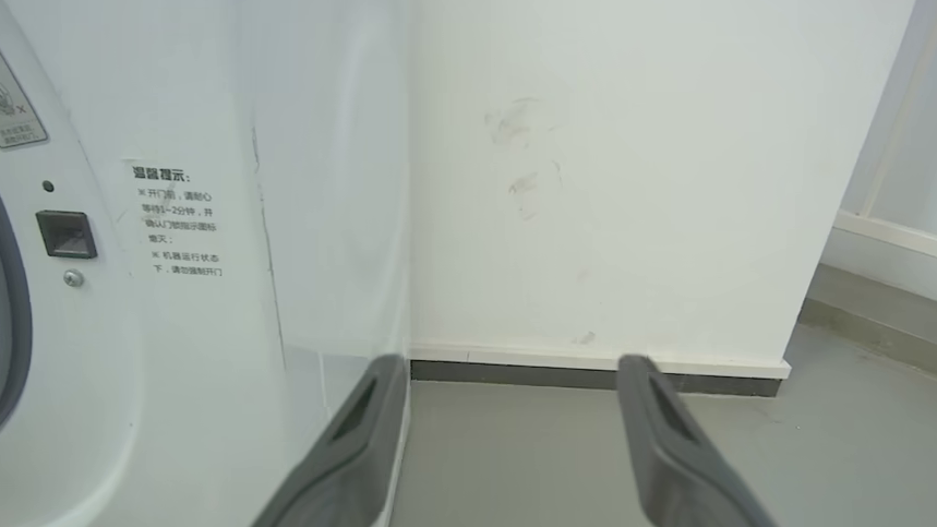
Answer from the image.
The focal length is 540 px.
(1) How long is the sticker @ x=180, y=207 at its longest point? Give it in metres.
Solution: 0.049 metres
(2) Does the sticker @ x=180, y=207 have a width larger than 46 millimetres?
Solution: No
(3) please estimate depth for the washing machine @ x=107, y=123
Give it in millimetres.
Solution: 207 millimetres
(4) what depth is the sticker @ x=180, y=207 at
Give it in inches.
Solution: 8.9 inches
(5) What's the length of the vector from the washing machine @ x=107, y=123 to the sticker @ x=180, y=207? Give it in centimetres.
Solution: 3.9 centimetres
